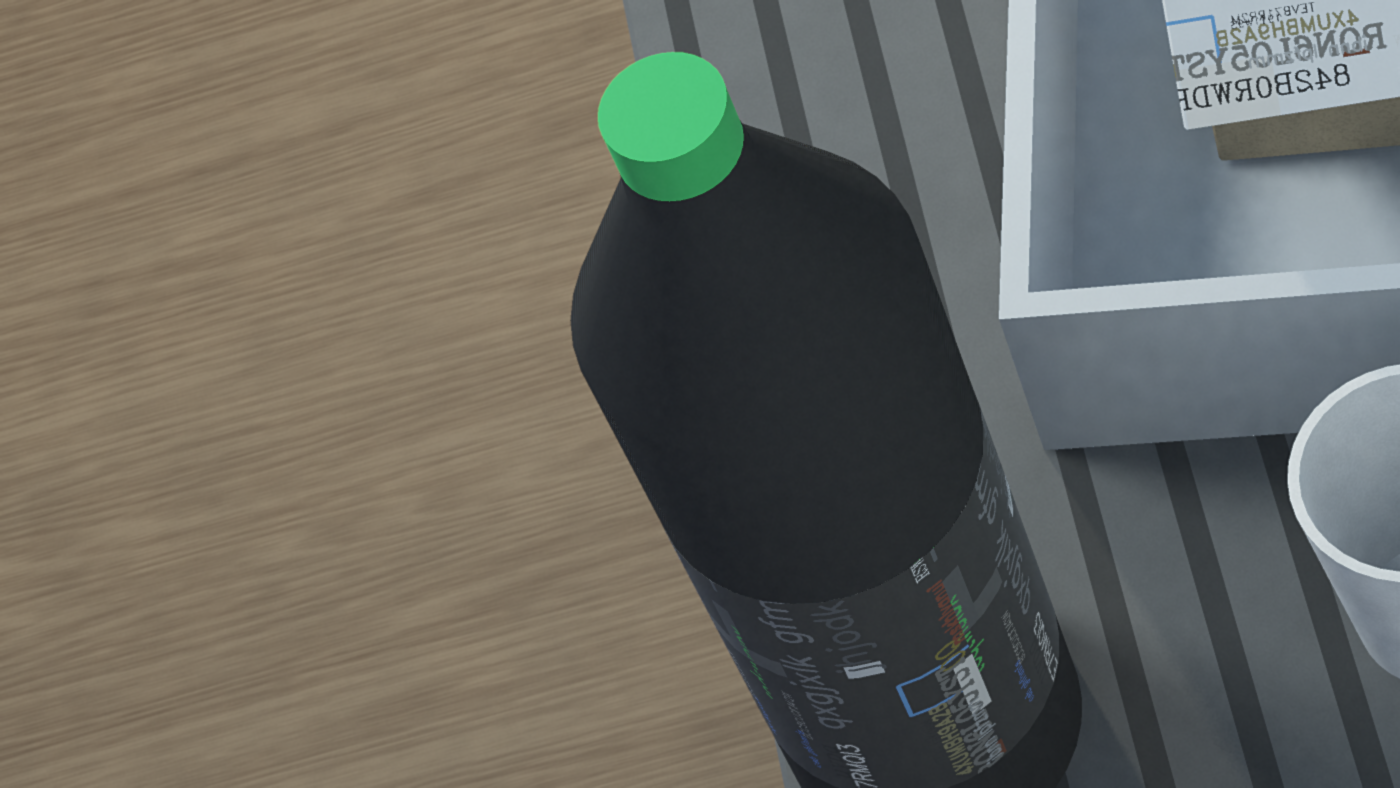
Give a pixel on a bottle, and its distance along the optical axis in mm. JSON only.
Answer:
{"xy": [817, 449], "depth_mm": 887}

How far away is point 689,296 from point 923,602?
13.7cm

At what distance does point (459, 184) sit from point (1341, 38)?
1036 millimetres

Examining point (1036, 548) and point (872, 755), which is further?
point (1036, 548)

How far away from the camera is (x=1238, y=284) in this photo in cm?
105.8

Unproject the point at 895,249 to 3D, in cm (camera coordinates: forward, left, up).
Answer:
(88.9, -4.7, 3.4)

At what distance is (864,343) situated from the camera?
2.882 feet

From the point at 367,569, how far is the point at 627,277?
1.051 meters

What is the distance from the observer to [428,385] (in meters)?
1.955

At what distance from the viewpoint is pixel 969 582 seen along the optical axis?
3.180 feet

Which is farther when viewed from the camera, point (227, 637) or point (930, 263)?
point (227, 637)

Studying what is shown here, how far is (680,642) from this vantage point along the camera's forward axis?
6.024 feet

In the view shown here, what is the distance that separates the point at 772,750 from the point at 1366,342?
0.762 metres

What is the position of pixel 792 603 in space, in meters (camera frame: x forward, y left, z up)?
(0.947, -0.023, -0.053)

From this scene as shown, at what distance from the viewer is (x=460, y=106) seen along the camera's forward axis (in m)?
2.047

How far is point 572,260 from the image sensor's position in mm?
1974

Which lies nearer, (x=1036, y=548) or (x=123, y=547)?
(x=1036, y=548)

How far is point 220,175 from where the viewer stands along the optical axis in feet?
6.774
